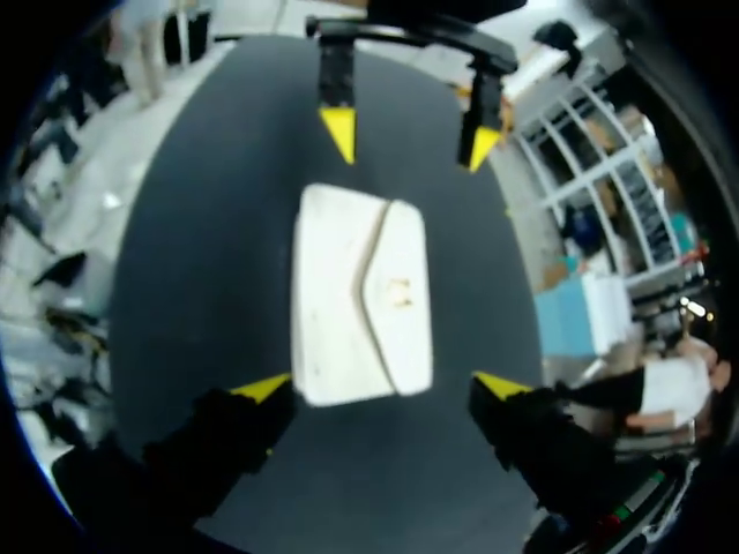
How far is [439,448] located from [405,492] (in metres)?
0.076

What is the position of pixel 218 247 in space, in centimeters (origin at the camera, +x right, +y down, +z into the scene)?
(-17.7, -4.3, 22.6)

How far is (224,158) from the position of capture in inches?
9.85

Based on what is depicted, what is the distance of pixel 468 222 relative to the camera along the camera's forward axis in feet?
1.339

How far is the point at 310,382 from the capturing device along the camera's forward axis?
0.599 feet

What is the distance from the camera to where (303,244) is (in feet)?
0.664

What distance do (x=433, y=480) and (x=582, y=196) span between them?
10.449ft

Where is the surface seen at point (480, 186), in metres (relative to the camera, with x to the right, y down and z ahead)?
(0.216, -0.215, 0.465)

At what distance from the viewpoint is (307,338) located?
0.189 m

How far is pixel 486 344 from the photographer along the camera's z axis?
0.348 metres

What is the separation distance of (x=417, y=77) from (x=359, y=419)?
0.856 meters

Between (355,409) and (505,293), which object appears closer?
(355,409)

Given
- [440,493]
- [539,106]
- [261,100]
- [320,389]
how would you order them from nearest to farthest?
[320,389] < [440,493] < [261,100] < [539,106]

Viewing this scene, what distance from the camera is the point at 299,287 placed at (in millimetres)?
195

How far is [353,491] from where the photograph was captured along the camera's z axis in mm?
212

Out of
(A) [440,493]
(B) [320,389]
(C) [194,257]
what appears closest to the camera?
(B) [320,389]

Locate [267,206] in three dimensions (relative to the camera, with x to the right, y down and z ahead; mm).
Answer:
(-136, -97, 263)

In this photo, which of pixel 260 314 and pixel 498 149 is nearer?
pixel 260 314

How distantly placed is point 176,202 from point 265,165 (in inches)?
5.09

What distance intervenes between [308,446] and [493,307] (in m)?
0.338

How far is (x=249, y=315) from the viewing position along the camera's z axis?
226mm

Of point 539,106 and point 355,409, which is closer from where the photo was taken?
point 355,409

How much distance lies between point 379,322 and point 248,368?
14.0 cm
